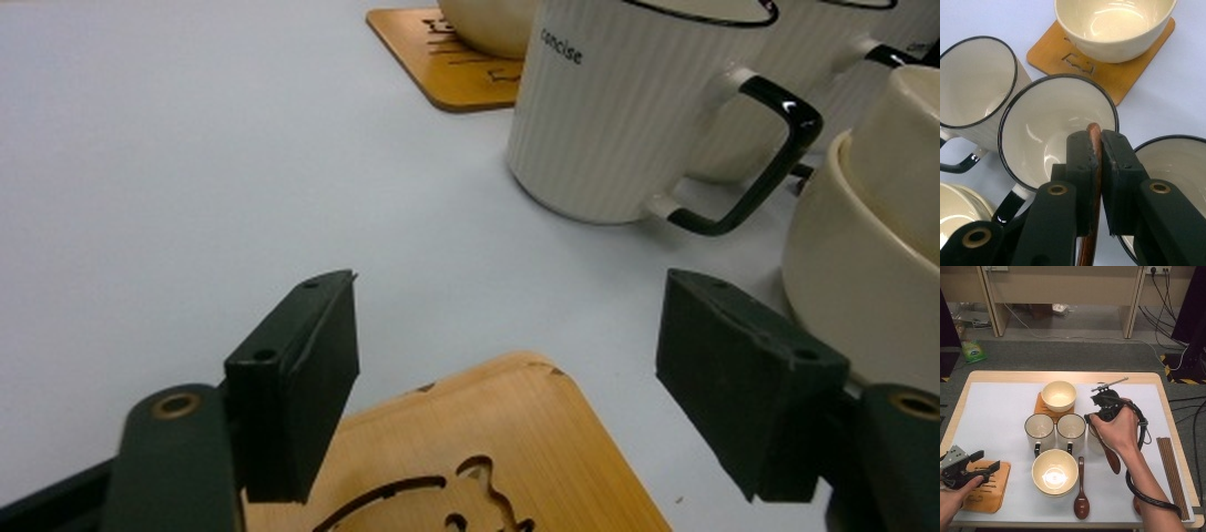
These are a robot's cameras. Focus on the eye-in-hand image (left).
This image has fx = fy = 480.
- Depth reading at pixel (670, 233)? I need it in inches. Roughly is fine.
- 9 inches
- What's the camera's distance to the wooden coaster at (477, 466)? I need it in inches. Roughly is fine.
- 5 inches
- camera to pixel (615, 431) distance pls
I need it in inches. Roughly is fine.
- 6 inches
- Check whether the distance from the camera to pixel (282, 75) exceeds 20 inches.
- nope
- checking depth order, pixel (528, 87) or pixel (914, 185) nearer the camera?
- pixel (914, 185)
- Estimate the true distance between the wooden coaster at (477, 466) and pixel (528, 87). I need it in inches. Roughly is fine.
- 6 inches
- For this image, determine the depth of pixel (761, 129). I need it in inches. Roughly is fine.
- 9 inches
